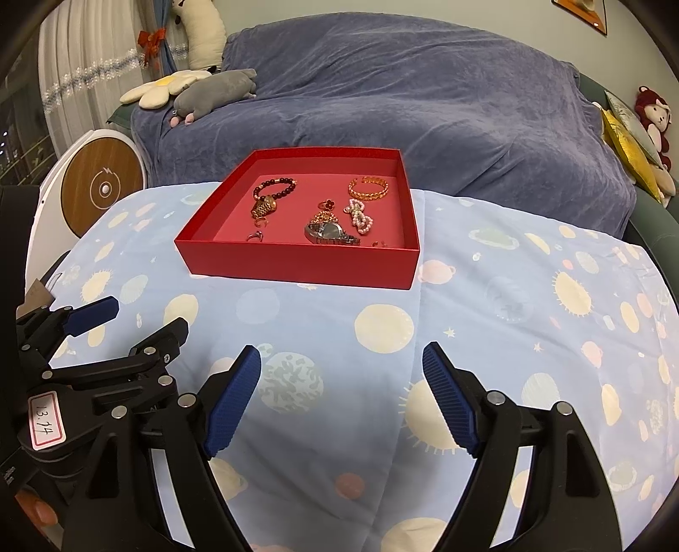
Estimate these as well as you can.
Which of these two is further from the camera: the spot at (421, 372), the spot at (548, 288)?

the spot at (548, 288)

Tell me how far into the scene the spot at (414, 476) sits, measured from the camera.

About 131 mm from the camera.

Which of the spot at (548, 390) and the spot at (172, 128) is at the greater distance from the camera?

That would be the spot at (172, 128).

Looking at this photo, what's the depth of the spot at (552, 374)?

It's 166 mm away.

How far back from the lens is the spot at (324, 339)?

The depth is 209 mm.

